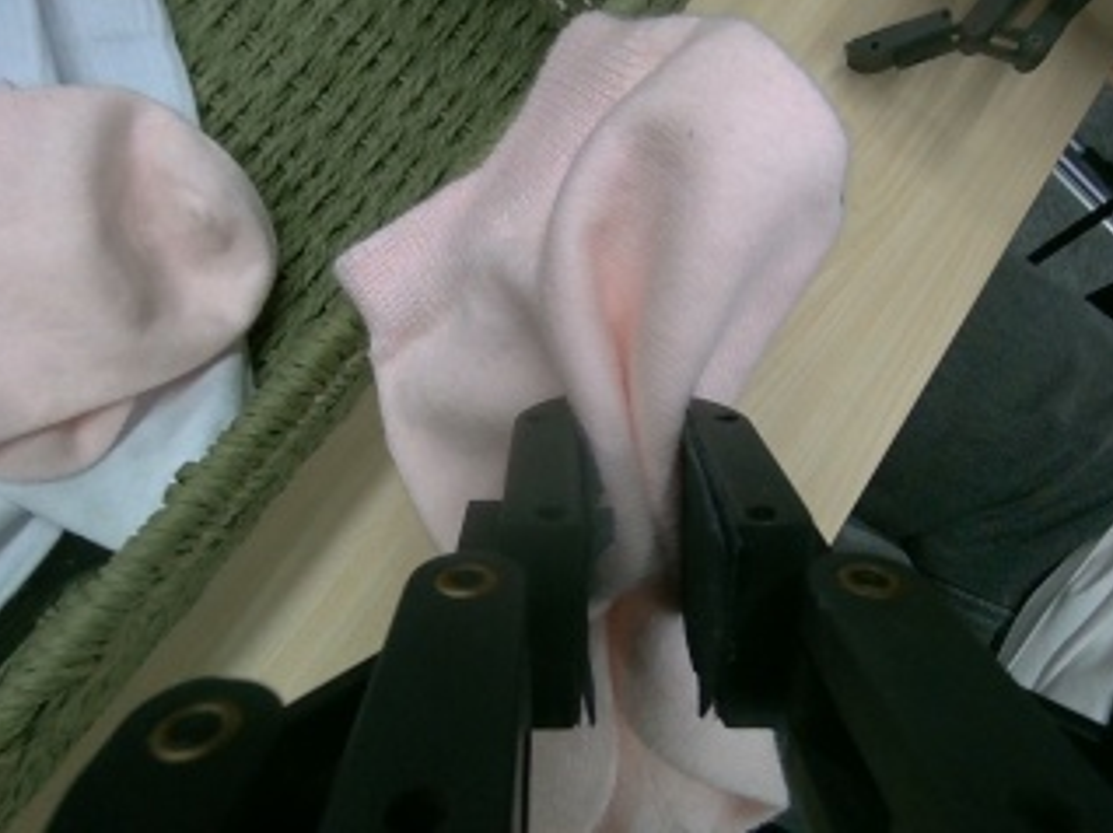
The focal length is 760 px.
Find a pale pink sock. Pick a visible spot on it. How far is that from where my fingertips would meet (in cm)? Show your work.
Where the fingertips would meet: at (618, 463), depth ≈ 11.4 cm
Pale pink sock: at (43, 243), depth ≈ 18.6 cm
Ahead = object depth - fingertip depth = 18.6 - 11.4 = 7.2 cm
Right of the fingertips ≈ -13.5 cm
Down from the fingertips ≈ -5.0 cm
Distance = √(ahead² + right² + down²) = √(7.2² + (-13.5)² + (-5.0)²) = 16.1 cm
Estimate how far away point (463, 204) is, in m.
0.13
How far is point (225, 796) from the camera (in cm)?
5.1
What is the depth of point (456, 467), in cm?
14.3
